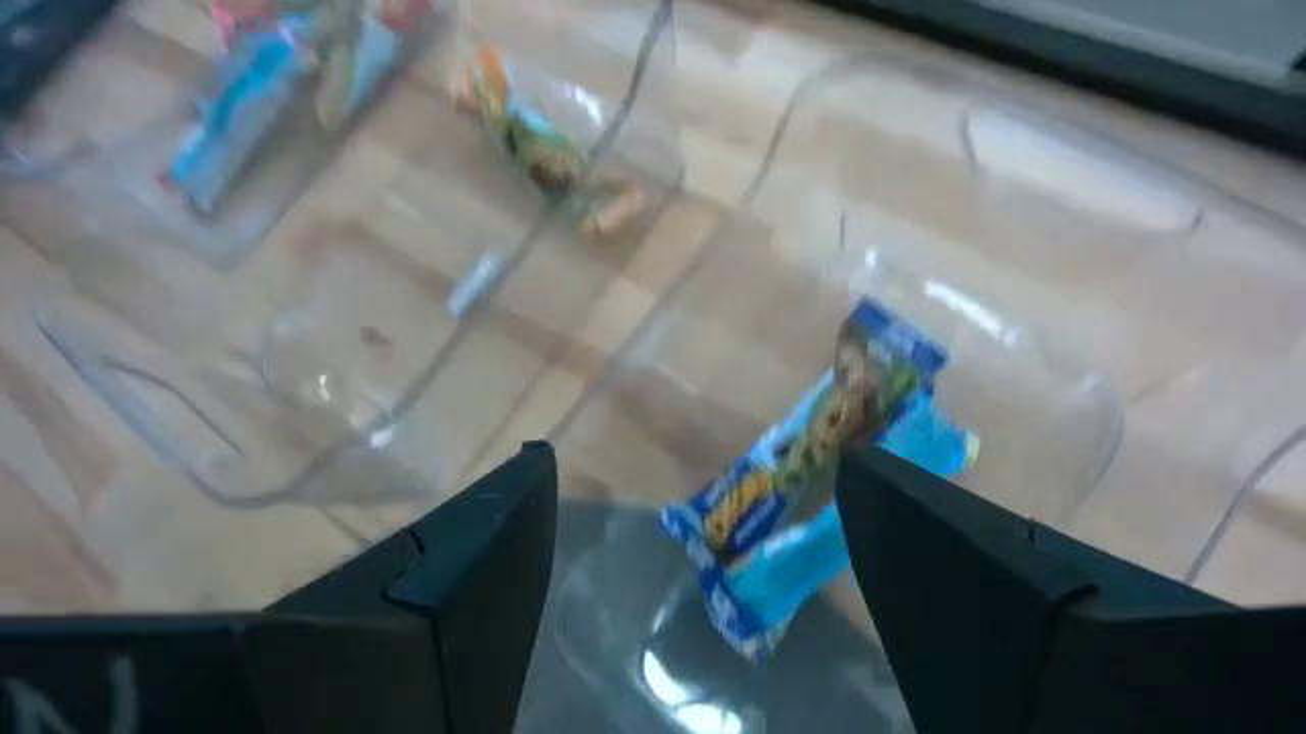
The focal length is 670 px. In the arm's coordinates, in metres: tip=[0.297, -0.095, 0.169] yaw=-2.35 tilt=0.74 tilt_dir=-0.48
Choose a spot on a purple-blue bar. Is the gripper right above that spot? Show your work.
Purple-blue bar: pixel (815, 474)
Where the gripper would land: (783, 547)
Gap right in the image ≈ 0.012 m
Gap up in the image ≈ 0.029 m
Image right, in the arm's axes = (cos(yaw), sin(yaw)) = (cos(-2.35), sin(-2.35)) = (-0.703, -0.711)
Image up, in the arm's axes = (-sin(yaw), cos(yaw)) = (0.711, -0.703)
Move = gap right × image right + gap up × image up = 0.012 × (-0.703, -0.711) + 0.029 × (0.711, -0.703) = (0.012, -0.029) m
New position = tip + move = (0.297, -0.095) + (0.012, -0.029) = (0.309, -0.124) m
Distance to move = √(0.012² + (-0.029)²) = 0.031 m
Lined up (within 0.02 m)? 0.031 ≥ 0.02, so no
